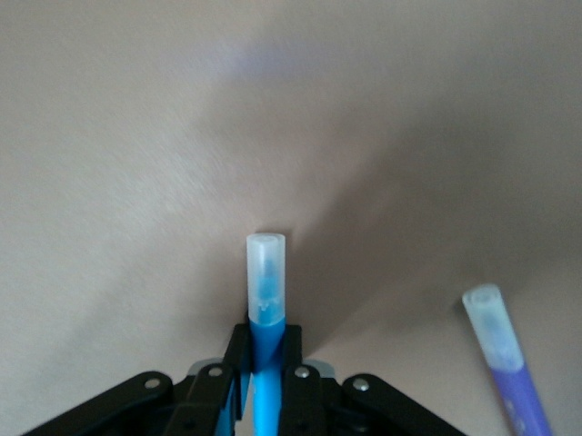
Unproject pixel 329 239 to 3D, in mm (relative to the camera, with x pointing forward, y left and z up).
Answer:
(152, -16, -9)

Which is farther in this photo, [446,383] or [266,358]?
[446,383]

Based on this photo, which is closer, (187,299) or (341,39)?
(341,39)

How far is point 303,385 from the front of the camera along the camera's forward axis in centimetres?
11.1

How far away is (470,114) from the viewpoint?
142 mm

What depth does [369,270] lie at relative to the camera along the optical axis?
155mm

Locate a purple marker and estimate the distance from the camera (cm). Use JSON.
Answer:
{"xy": [508, 368], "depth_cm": 15.4}

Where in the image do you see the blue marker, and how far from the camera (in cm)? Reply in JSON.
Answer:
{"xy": [265, 301], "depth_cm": 14.3}

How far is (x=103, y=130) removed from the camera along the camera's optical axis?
14.2 centimetres

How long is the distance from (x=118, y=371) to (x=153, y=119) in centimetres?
11.8

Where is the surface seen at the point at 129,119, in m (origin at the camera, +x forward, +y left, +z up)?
(0.142, 0.066, 0.041)

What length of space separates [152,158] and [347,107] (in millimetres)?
83

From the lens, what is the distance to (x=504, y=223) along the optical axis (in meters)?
0.151

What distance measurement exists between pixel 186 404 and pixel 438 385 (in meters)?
0.125

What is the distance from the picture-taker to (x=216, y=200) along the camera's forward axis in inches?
5.85

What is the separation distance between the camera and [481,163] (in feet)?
0.478

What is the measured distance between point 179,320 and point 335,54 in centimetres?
13.2

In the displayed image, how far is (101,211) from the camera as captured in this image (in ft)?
0.490
